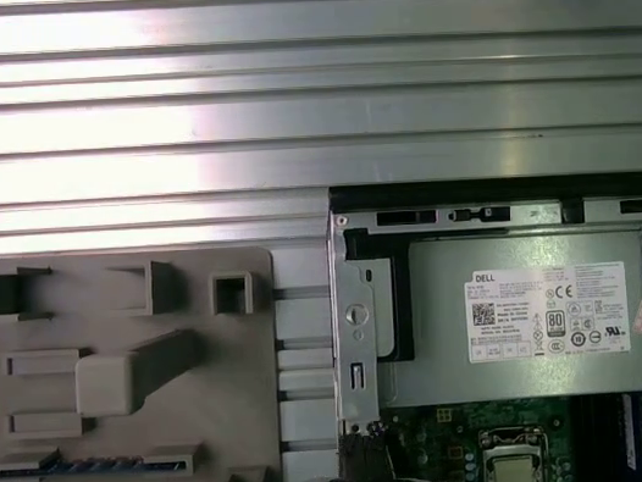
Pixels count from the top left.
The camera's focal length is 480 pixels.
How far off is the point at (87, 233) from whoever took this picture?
38.4cm.
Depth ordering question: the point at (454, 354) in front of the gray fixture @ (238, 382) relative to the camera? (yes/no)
Yes.
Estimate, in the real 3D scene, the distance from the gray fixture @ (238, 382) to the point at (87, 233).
16.7cm.
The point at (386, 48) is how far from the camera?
39.5cm.
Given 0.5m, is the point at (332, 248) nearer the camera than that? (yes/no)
Yes.
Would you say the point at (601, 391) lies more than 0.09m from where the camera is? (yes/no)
Yes.
